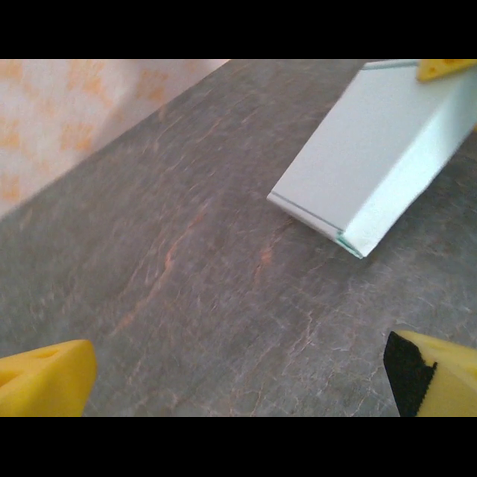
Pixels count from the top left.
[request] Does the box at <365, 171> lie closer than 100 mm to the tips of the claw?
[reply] no
